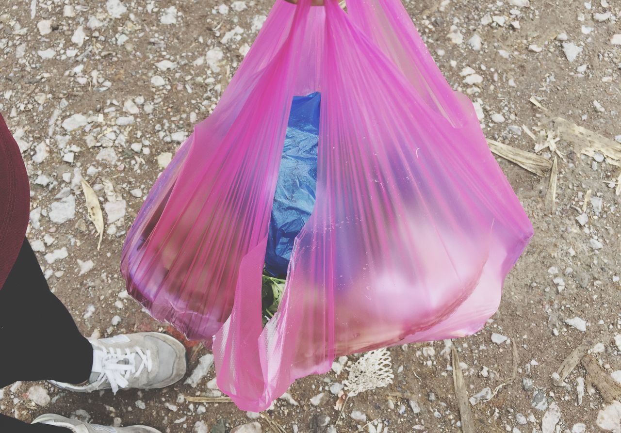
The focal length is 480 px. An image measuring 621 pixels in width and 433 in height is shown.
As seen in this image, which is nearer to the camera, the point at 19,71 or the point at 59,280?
the point at 59,280

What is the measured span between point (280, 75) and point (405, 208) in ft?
0.95

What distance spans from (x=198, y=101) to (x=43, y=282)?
2.66 ft

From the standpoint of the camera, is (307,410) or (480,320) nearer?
(480,320)

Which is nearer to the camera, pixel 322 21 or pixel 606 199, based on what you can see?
pixel 322 21

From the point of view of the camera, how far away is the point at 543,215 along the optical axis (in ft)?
4.31

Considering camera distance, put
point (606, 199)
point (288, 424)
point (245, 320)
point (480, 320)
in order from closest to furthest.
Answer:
point (245, 320)
point (480, 320)
point (288, 424)
point (606, 199)

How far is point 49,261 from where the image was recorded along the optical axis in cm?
126

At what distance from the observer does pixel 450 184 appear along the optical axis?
2.52 ft

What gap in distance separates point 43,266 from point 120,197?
27 cm

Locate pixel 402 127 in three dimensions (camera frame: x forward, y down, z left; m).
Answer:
(0.74, -0.14, -0.14)

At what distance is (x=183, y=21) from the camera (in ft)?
5.09

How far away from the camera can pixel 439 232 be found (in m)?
0.75

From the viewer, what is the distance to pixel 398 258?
2.43ft

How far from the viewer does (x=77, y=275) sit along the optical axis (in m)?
1.24

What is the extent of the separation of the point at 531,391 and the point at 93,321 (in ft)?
3.59

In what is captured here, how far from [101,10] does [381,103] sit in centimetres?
125

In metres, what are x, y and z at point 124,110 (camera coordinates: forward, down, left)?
(1.43, -0.32, 0.56)

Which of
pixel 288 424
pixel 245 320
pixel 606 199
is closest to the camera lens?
pixel 245 320

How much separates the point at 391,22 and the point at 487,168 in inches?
11.5

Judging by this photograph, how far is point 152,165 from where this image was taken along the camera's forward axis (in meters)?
1.37

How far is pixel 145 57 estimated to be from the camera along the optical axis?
1503mm

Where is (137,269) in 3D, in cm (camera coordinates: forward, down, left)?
(88, 10, 32)
